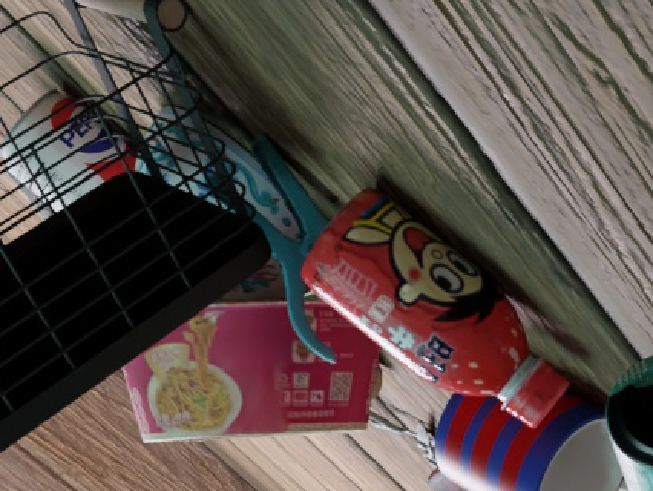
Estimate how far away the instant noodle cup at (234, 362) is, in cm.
86.3
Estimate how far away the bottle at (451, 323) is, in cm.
68.7
